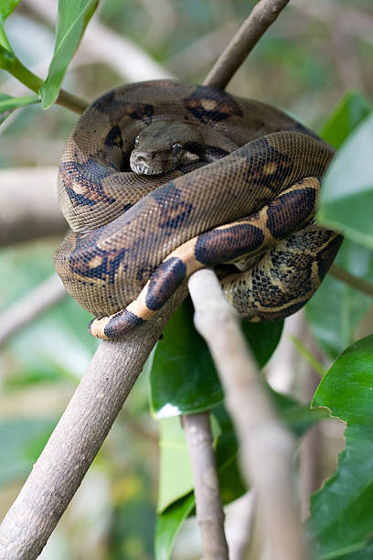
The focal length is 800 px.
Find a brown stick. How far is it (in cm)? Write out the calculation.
Position in the image: (251, 418)
Edge pixels: (202, 270), (298, 558)
Size in pixels = sqrt((298 - 202)**2 + (558 - 270)**2) = 304 px
Physical size ~ 20.0 cm
Depth = focal length * physical size / size in pixels = 800 * 20.0 / 304 = 52.6 cm
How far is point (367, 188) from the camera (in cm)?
62.7
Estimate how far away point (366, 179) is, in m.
0.624
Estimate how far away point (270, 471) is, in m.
0.505
